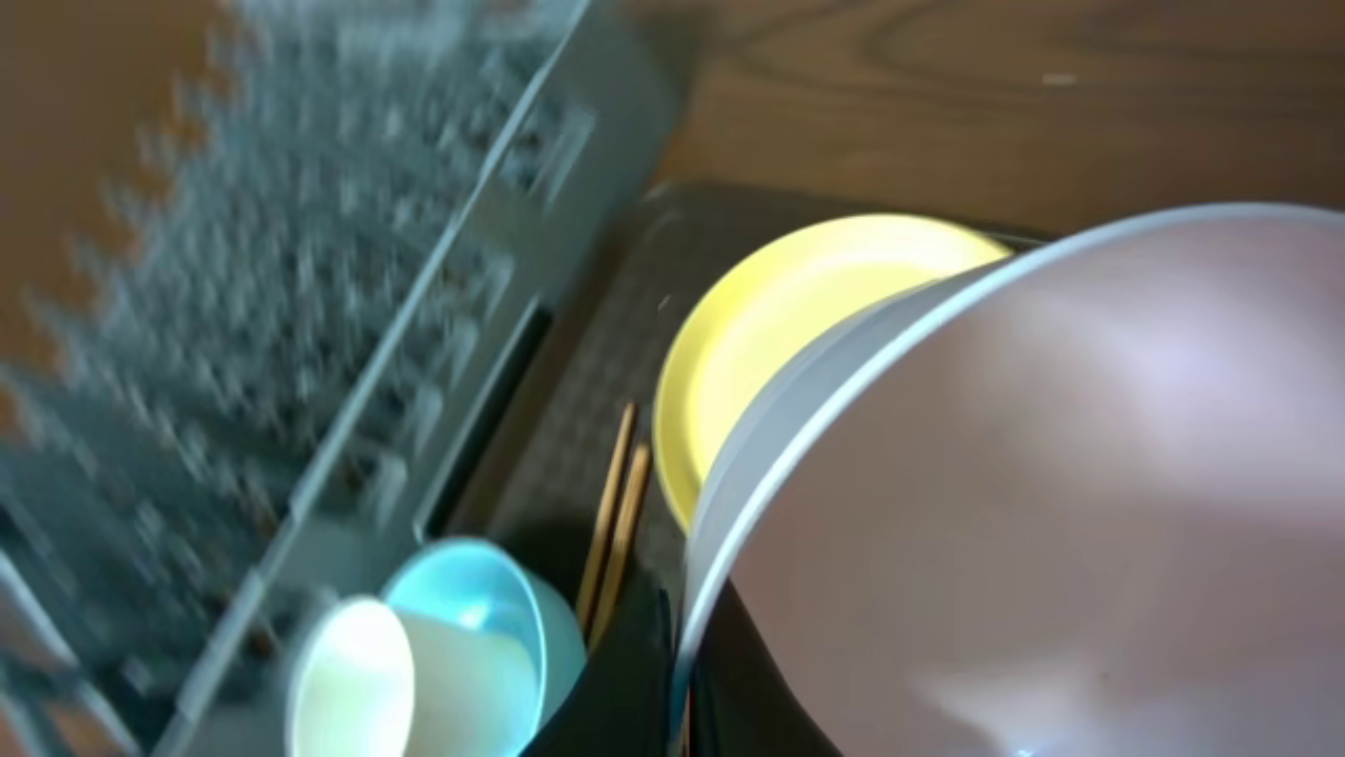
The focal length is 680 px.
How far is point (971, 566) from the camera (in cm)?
13.9
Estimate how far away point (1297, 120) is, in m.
0.282
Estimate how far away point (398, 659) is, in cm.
25.8
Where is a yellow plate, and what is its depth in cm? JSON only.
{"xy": [847, 261], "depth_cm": 33.0}
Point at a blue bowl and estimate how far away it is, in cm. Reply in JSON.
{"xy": [459, 585], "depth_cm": 33.4}
